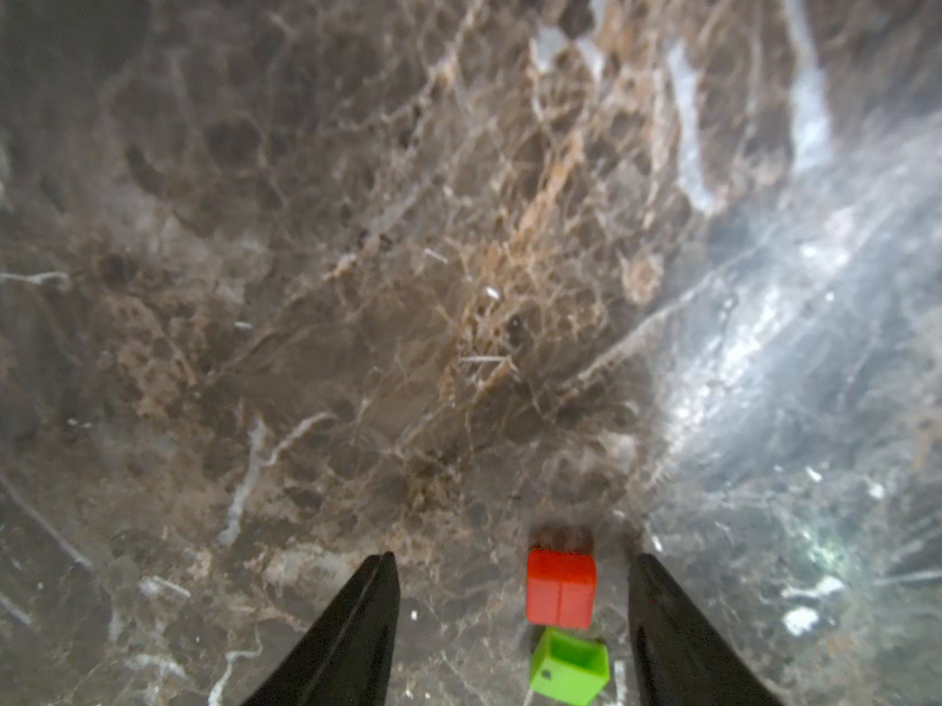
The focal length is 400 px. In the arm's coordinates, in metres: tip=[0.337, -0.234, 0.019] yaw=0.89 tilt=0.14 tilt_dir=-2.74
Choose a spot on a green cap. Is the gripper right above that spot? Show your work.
Green cap: pixel (569, 666)
Where the gripper would land: (513, 547)
Error right in the image: about 0.016 m
Error up in the image: about -0.031 m
Image right, in the arm's axes = (cos(yaw), sin(yaw)) = (cos(0.89), sin(0.89)) = (0.629, 0.777)
Image up, in the arm's axes = (-sin(yaw), cos(yaw)) = (-0.777, 0.629)
Move = error right * image right + error up * image up = 0.016 * (0.629, 0.777) + (-0.031) * (-0.777, 0.629) = (0.034, -0.007) m
Target = tip + move = (0.337, -0.234) + (0.034, -0.007) = (0.371, -0.241) m
Distance to move = sqrt(0.034^2 + (-0.007)^2) = 0.035 m
Lined up (within 0.02 m)? 0.035 >= 0.02, so no
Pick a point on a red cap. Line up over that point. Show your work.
Red cap: pixel (560, 587)
Where the gripper would land: (513, 547)
Error right in the image: about 0.013 m
Error up in the image: about -0.001 m
Image right, in the arm's axes = (cos(yaw), sin(yaw)) = (cos(0.89), sin(0.89)) = (0.629, 0.777)
Image up, in the arm's axes = (-sin(yaw), cos(yaw)) = (-0.777, 0.629)
Move = error right * image right + error up * image up = 0.013 * (0.629, 0.777) + (-0.001) * (-0.777, 0.629) = (0.009, 0.009) m
Target = tip + move = (0.337, -0.234) + (0.009, 0.009) = (0.346, -0.225) m
Distance to move = sqrt(0.009^2 + 0.009^2) = 0.013 m
Lined up before moving (within 0.02 m)? 0.013 < 0.02, so yes
